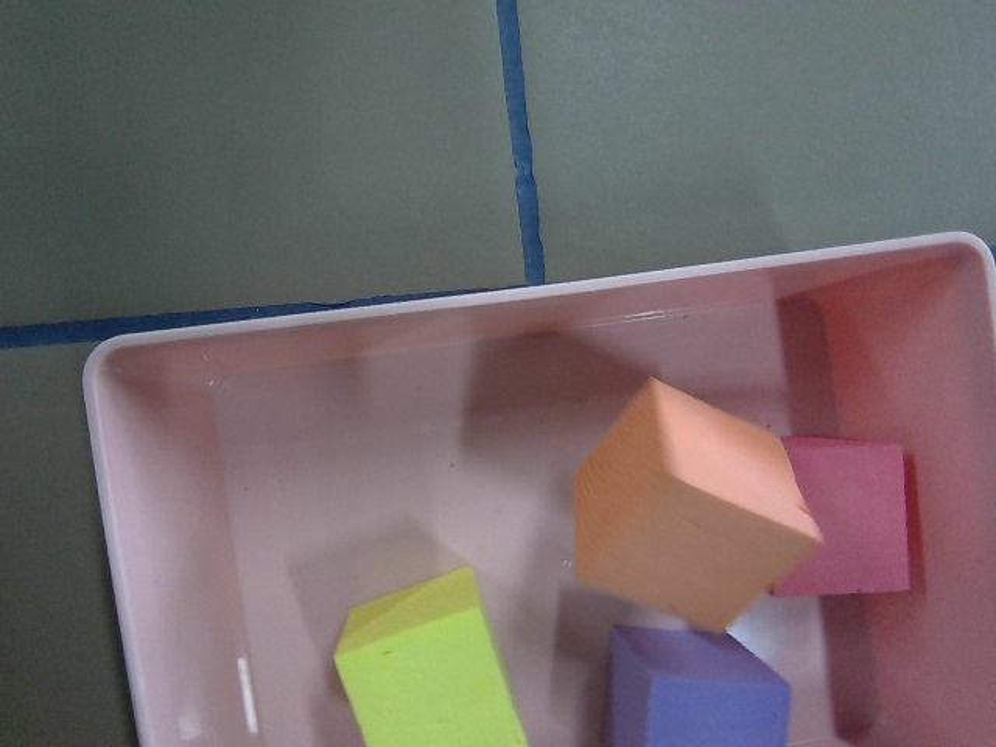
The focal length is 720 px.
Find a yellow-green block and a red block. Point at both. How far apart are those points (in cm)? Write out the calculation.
Yellow-green block: pixel (416, 654), depth ≈ 28.7 cm
Red block: pixel (852, 483), depth ≈ 30.6 cm
Offset across the image ≈ 19.3 cm
Depth offset = 30.6 − 28.7 = 1.9 cm
Total distance = √(offset across the image² + depth offset²) = √(19.3² + 1.9²) = 19.4 cm
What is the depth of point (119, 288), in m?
0.34
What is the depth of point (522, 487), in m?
0.35
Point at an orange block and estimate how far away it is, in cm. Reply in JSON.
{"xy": [693, 517], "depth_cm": 27.8}
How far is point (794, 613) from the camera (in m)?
0.36
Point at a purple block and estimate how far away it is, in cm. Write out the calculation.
Location: (690, 688)
Edge pixels: (612, 686), (789, 692)
Size in pixels = √((789 − 612)² + (692 − 686)²) = 177 px
Real size ≈ 7.9 cm
Depth = focal length × real size ÷ size in pixels = 720 × 7.9 ÷ 177 = 32.1 cm
